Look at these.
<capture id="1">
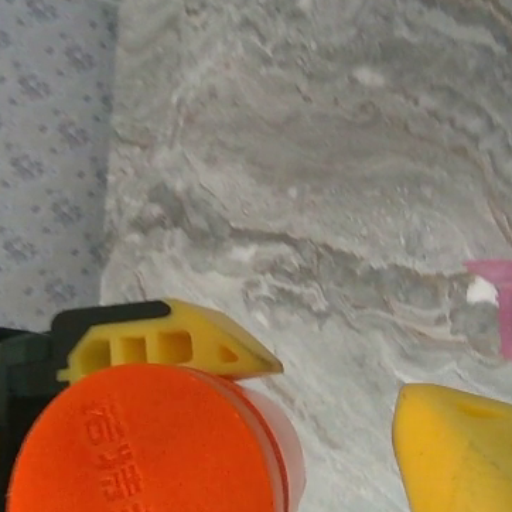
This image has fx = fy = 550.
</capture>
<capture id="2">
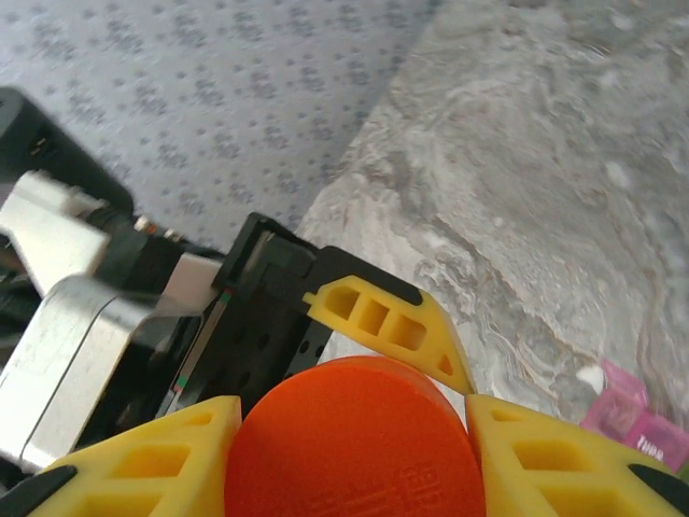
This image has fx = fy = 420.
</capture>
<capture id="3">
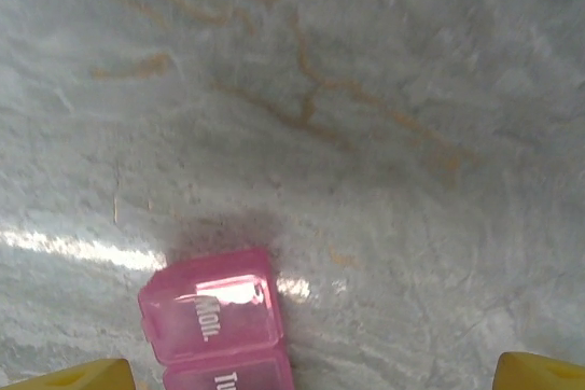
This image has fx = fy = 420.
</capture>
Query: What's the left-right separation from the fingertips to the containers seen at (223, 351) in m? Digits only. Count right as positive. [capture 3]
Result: -0.028
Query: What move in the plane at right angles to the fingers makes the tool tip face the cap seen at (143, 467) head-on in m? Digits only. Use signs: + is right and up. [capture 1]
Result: -0.009, -0.014
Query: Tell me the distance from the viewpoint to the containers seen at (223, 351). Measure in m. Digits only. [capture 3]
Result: 0.130
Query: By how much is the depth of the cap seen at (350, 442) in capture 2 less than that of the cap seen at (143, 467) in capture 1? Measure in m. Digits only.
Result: 0.024
